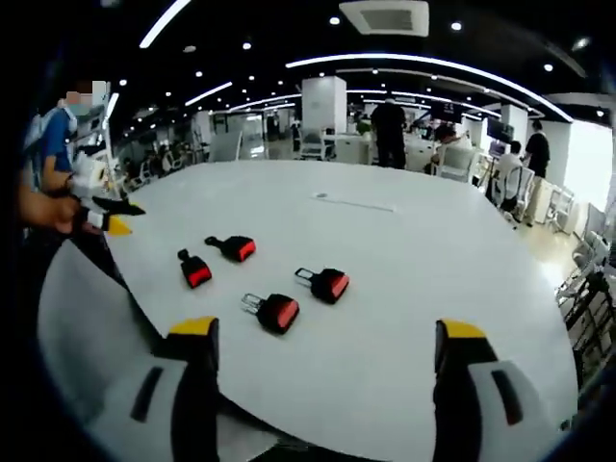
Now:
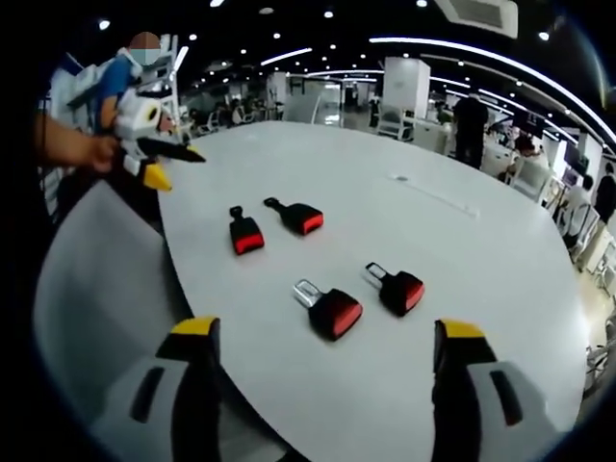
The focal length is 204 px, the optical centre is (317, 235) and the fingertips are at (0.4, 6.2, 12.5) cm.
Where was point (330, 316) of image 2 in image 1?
[274, 315]
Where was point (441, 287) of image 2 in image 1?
[368, 275]
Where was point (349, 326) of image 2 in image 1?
[292, 320]
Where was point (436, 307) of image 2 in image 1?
[364, 291]
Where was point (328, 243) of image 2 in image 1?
[263, 263]
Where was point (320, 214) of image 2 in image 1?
[252, 241]
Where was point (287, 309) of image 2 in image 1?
[239, 319]
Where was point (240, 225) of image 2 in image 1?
[189, 264]
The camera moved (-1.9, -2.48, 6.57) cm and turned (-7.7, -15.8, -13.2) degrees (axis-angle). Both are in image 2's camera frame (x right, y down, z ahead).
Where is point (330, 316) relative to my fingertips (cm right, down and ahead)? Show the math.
Same point in image 1: (274, 315)
Lens distortion: small
With the camera's turn undone = (274, 315) rotated by (7.7, 15.8, 13.2) degrees = (318, 278)
Disparity in y = 278 - 316 = -38 px
Pixels from centre = 278 - 235 = 43 px
Depth = (focal length * move down - pixels from centre * move ahead) / disparity = (204 * (-2.48) - 43 * 6.57) / (-38) = (-505.92 - 282.51) / (-38) = -788.43 / (-38) = 20.7 cm
Right of the camera: about 1.5 cm
Down from the camera: about 8.8 cm
Offset = (right, down, depth) - fingertips = (1.5, 8.8, 20.7) - (0.4, 6.2, 12.5) = (1.1, 2.6, 8.2) cm
Between the fingers? no
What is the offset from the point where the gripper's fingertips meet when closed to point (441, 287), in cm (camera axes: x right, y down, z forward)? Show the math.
Same point in image 1: (368, 275)
Lens distortion: too large to triangulate
Estimated depth: about 26.2 cm
Right of the camera: about 18.8 cm
Down from the camera: about 7.9 cm
Offset = (right, down, depth) - fingertips = (18.8, 7.9, 26.2) - (0.4, 6.2, 12.5) = (18.4, 1.7, 13.7) cm
Between the fingers? no
